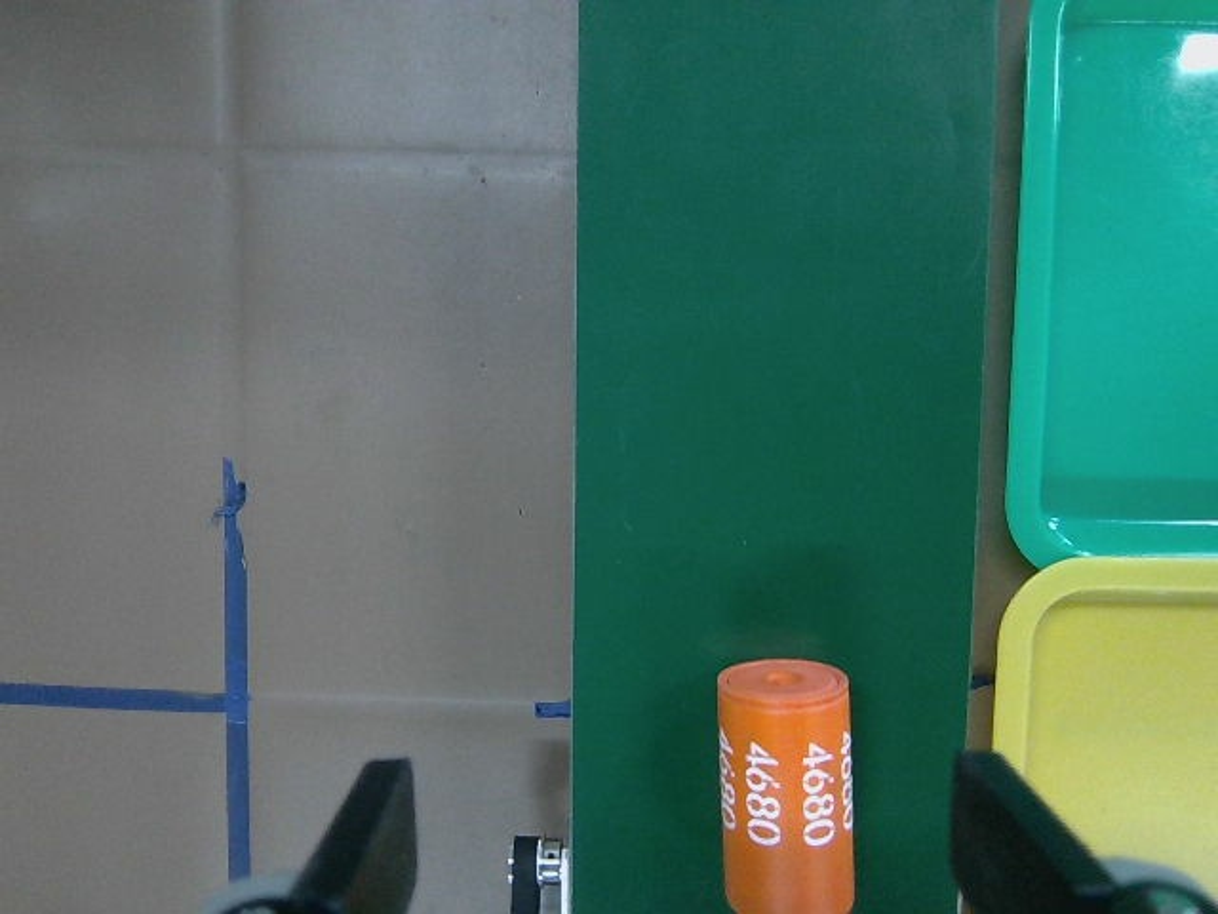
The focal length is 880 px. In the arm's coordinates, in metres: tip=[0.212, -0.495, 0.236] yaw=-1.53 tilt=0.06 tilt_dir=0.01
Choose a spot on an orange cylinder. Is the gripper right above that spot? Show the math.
Orange cylinder: at (785, 709)
Spot straight below the gripper: (646, 597)
Offset right in the picture ~ 0.042 m
Offset up in the picture ~ -0.028 m
Picture right, in the arm's axes = (cos(yaw), sin(yaw)) = (cos(-1.53), sin(-1.53)) = (0.041, -0.999)
Picture up, in the arm's axes = (-sin(yaw), cos(yaw)) = (0.999, 0.041)
Move = offset right * picture right + offset up * picture up = 0.042 * (0.041, -0.999) + (-0.028) * (0.999, 0.041) = (-0.026, -0.043) m
Goal = tip + move = (0.212, -0.495) + (-0.026, -0.043) = (0.186, -0.538) m
Length of the move = sqrt((-0.026)**2 + (-0.043)**2) = 0.050 m
Lined up (within 0.02 m)? 0.050 >= 0.02, so no
